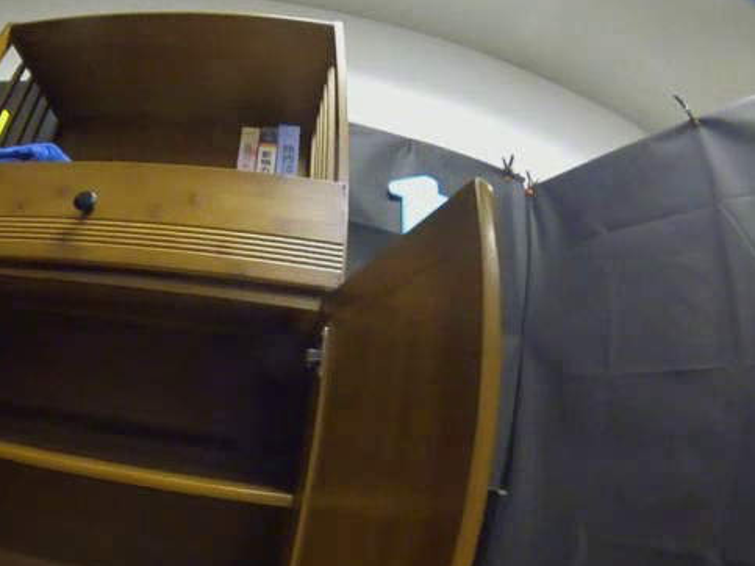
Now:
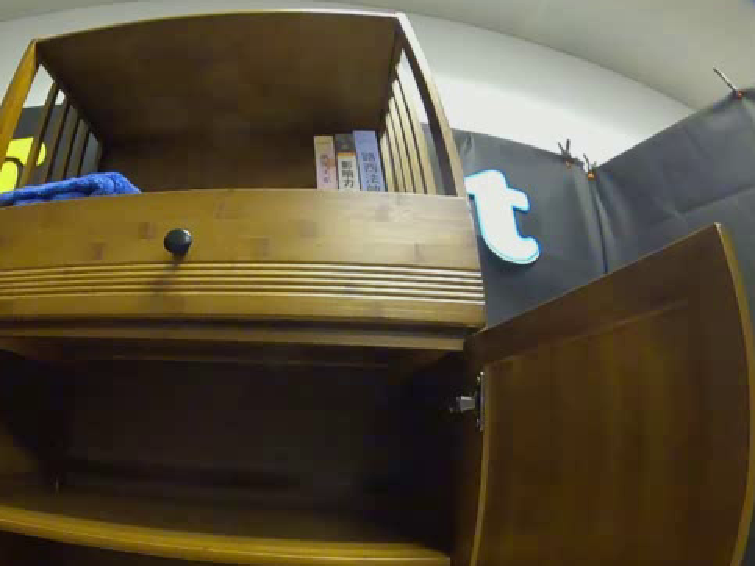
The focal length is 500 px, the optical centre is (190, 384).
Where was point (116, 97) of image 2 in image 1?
[75, 79]
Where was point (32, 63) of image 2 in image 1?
[4, 43]
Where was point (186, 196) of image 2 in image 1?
[104, 165]
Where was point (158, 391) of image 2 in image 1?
[72, 344]
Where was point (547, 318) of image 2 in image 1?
[368, 276]
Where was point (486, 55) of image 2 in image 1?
[456, 71]
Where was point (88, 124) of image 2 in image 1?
[47, 101]
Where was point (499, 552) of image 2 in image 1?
[325, 488]
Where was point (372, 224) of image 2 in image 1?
[254, 198]
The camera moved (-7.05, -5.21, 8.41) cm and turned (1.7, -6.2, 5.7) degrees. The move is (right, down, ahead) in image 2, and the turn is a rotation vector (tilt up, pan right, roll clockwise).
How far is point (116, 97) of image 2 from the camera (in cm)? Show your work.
Match in image 1: (75, 79)
Lens distortion: too large to triangulate
Estimated depth ≈ 79.4 cm
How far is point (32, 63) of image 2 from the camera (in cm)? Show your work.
Match in image 1: (4, 43)
Lens distortion: too large to triangulate
Estimated depth ≈ 65.5 cm
